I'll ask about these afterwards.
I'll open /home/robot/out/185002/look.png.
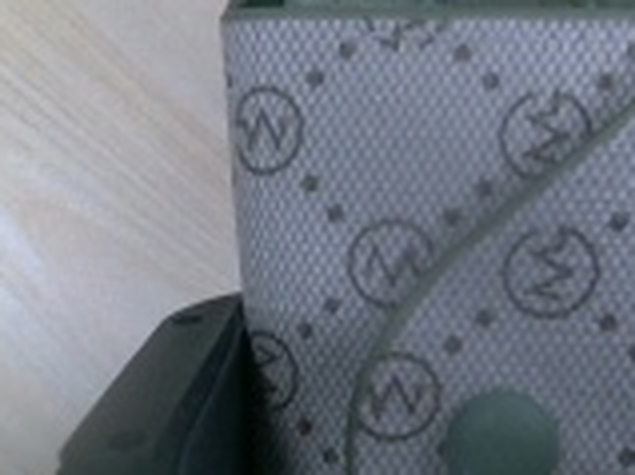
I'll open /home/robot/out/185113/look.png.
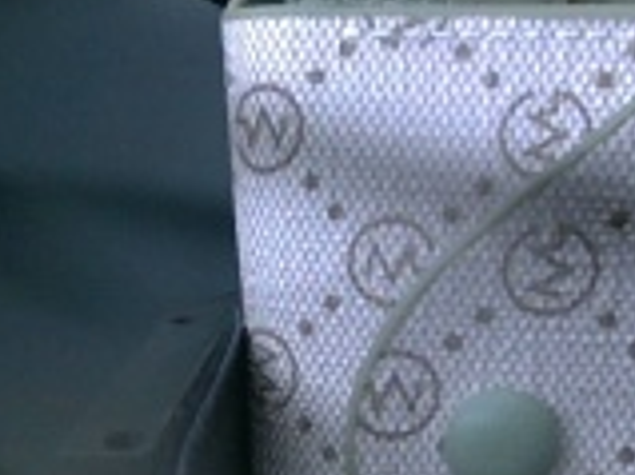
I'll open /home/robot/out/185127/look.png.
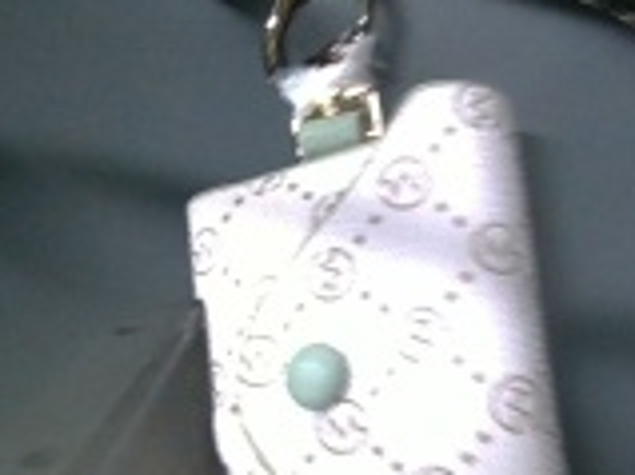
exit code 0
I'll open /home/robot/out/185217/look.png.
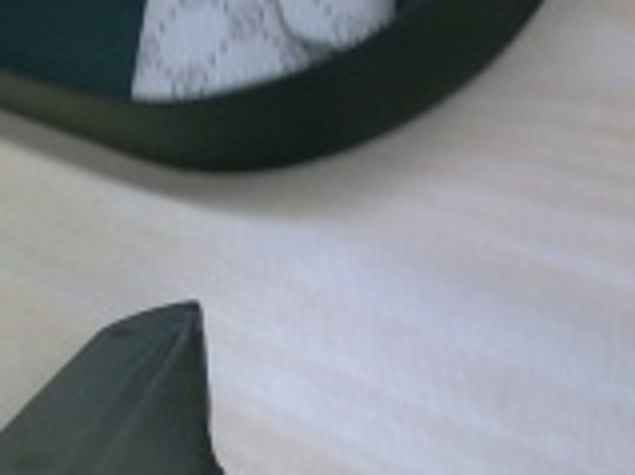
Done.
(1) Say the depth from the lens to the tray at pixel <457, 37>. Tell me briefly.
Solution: 18.2 cm or so.
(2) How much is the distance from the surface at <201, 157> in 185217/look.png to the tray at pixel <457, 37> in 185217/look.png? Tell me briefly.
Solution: Roughly 6.4 cm in a straight line.
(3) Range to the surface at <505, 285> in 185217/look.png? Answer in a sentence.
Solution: I'd say 16.9 cm.
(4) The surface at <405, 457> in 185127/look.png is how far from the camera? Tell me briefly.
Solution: Looks like 12.2 cm.
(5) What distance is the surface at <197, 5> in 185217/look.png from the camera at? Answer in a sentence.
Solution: The camera is 22.6 cm from the surface at <197, 5> in 185217/look.png.
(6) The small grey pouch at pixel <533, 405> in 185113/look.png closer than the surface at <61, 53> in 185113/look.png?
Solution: Yes
